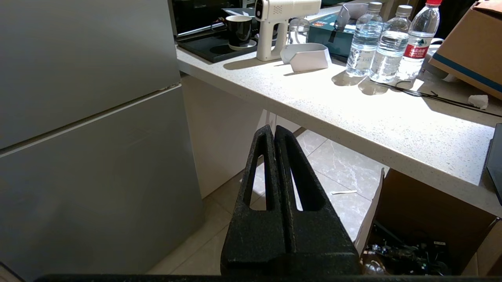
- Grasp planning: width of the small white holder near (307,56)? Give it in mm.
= 138
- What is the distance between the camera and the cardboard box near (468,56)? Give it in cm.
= 57.9
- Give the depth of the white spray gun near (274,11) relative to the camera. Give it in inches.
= 28.3
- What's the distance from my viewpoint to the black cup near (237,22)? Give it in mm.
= 808
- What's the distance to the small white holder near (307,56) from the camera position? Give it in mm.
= 718
